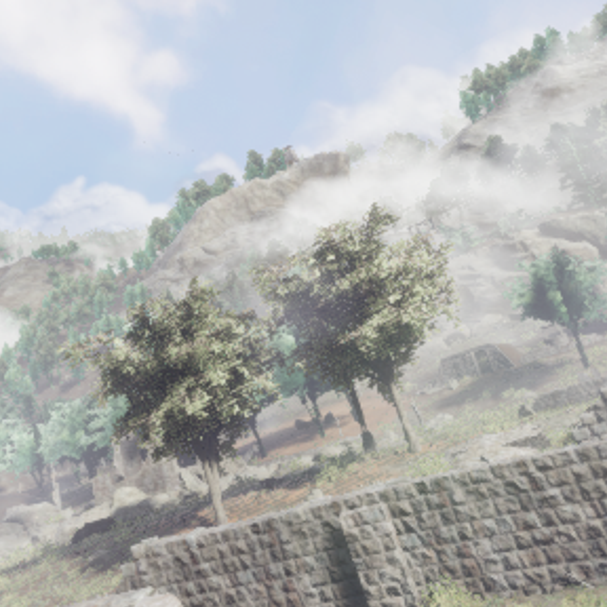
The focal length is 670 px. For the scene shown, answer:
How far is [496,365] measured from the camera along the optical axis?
206ft

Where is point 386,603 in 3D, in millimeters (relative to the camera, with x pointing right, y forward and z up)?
(1935, 18900, -7657)

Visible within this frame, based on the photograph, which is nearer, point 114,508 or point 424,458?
point 424,458

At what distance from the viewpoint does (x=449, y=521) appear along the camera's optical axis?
18667mm

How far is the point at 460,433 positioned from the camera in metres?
34.5

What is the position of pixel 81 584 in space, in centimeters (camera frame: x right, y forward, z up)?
(-973, 2925, -1196)

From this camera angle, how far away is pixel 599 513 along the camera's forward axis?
17564mm

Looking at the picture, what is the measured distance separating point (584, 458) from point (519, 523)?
2.26 meters

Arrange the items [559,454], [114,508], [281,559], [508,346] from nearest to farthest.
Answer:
[559,454] → [281,559] → [114,508] → [508,346]

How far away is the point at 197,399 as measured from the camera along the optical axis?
26.2 m

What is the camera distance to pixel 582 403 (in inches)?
1304

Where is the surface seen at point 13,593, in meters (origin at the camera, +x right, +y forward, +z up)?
(-13.51, 31.00, -13.25)

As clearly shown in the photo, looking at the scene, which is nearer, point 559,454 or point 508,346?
point 559,454

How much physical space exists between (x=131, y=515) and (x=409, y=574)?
3375 cm

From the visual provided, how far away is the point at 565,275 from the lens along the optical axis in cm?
5296

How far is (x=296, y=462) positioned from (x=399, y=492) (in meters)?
30.2

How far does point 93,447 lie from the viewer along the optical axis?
74239 millimetres

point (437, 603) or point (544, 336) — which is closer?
point (437, 603)

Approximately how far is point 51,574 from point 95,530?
783cm

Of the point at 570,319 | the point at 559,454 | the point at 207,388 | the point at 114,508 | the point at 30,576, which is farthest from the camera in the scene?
the point at 570,319

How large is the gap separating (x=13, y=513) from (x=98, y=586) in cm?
3033

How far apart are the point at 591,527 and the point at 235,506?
1796 cm

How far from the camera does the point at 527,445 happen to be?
27545 mm
